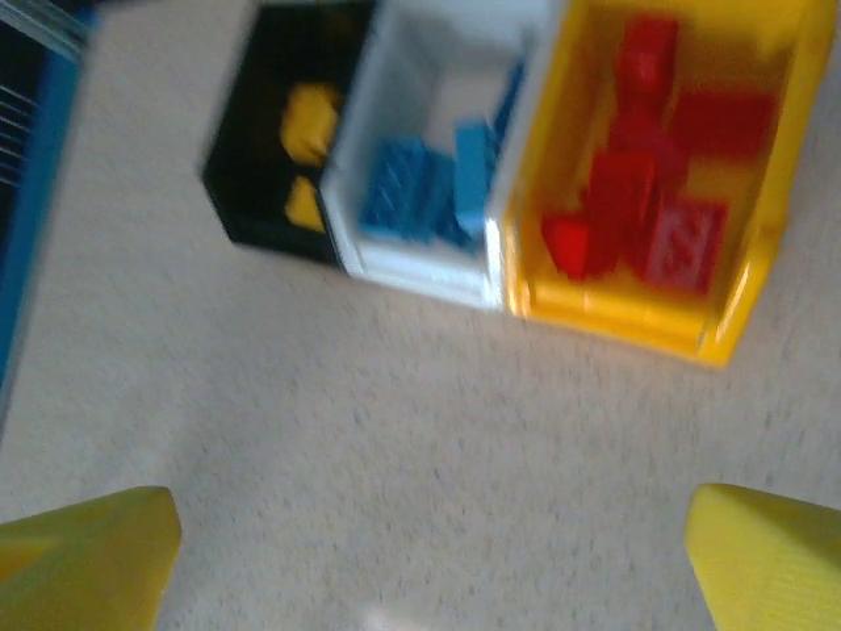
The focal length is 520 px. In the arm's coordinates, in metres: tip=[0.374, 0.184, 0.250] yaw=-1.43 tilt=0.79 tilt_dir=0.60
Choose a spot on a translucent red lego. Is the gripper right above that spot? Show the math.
Translucent red lego: pixel (714, 124)
Spot straight below the gripper: (595, 460)
Gap right in the picture: about 0.082 m
Gap up in the picture: about 0.179 m
Picture right, in the arm's axes = (cos(yaw), sin(yaw)) = (cos(-1.43), sin(-1.43)) = (0.140, -0.990)
Picture up, in the arm's axes = (-sin(yaw), cos(yaw)) = (0.990, 0.140)
Move = gap right * picture right + gap up * picture up = 0.082 * (0.140, -0.990) + 0.179 * (0.990, 0.140) = (0.189, -0.056) m
Goal = tip + move = (0.374, 0.184) + (0.189, -0.056) = (0.563, 0.128) m
Distance to move = sqrt(0.189^2 + (-0.056)^2) = 0.197 m
Lined up (within 0.02 m)? 0.197 >= 0.02, so no
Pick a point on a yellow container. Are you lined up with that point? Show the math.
Yellow container: pixel (764, 45)
Spot straight below the gripper: (595, 460)
Gap right in the picture: about 0.106 m
Gap up in the picture: about 0.204 m
Picture right, in the arm's axes = (cos(yaw), sin(yaw)) = (cos(-1.43), sin(-1.43)) = (0.140, -0.990)
Picture up, in the arm's axes = (-sin(yaw), cos(yaw)) = (0.990, 0.140)
Move = gap right * picture right + gap up * picture up = 0.106 * (0.140, -0.990) + 0.204 * (0.990, 0.140) = (0.217, -0.076) m
Goal = tip + move = (0.374, 0.184) + (0.217, -0.076) = (0.591, 0.108) m
Distance to move = sqrt(0.217^2 + (-0.076)^2) = 0.230 m
Lined up (within 0.02 m)? 0.230 >= 0.02, so no
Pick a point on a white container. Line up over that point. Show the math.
White container: pixel (439, 58)
Spot straight below the gripper: (595, 460)
Gap right in the picture: about -0.076 m
Gap up in the picture: about 0.273 m
Picture right, in the arm's axes = (cos(yaw), sin(yaw)) = (cos(-1.43), sin(-1.43)) = (0.140, -0.990)
Picture up, in the arm's axes = (-sin(yaw), cos(yaw)) = (0.990, 0.140)
Move = gap right * picture right + gap up * picture up = -0.076 * (0.140, -0.990) + 0.273 * (0.990, 0.140) = (0.260, 0.113) m
Goal = tip + move = (0.374, 0.184) + (0.260, 0.113) = (0.634, 0.297) m
Distance to move = sqrt(0.260^2 + 0.113^2) = 0.283 m
Already lined up (within 0.02 m)? 0.283 >= 0.02, so no
